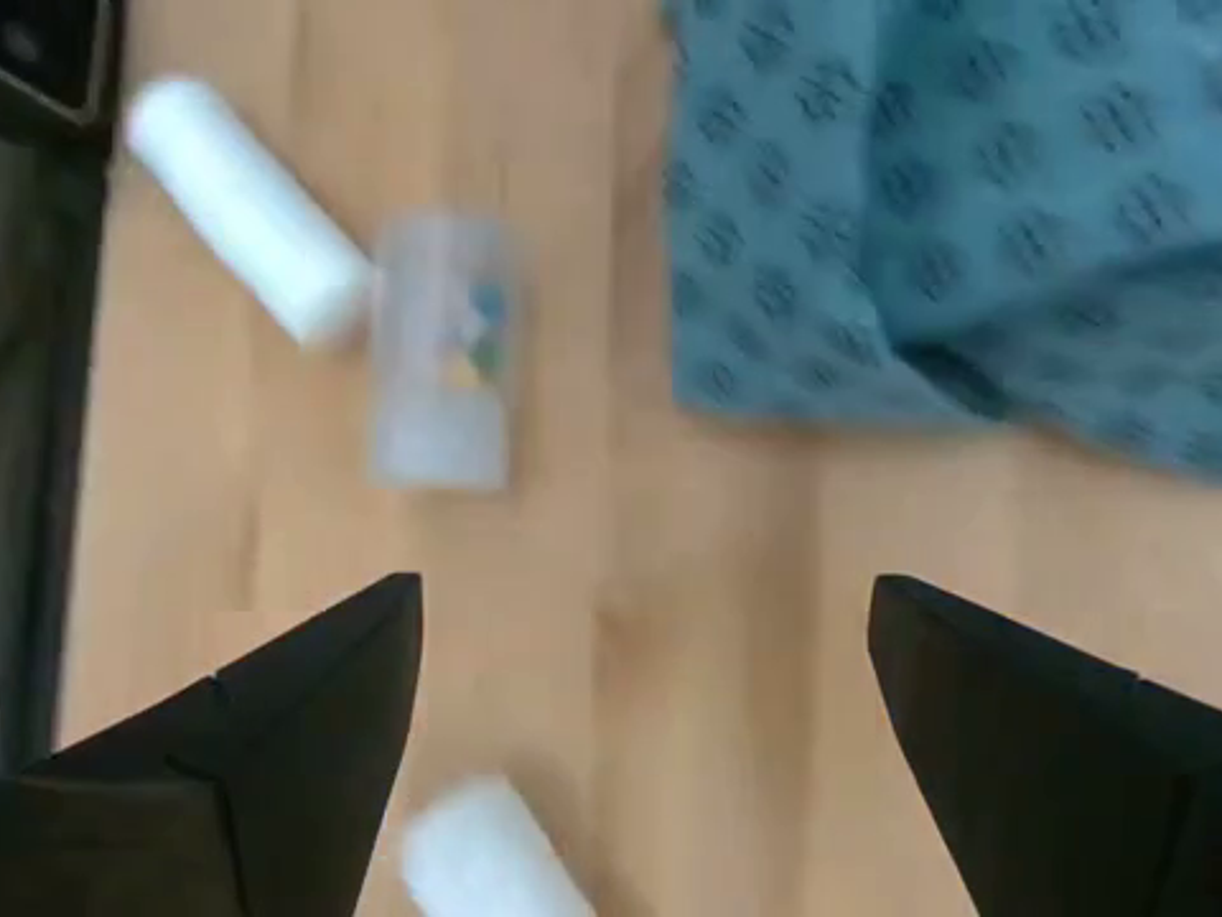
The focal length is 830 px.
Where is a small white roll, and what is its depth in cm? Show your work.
Location: (266, 227)
Edges: (140, 90), (353, 324)
Size in pixels = √((353 − 140)² + (324 − 90)²) = 316 px
Real size ≈ 8.4 cm
Distance = focal length × real size ÷ size in pixels = 830 × 8.4 ÷ 316 = 22.1 cm
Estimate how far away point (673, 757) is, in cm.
19.1
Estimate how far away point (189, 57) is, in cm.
24.4
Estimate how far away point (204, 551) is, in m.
0.224
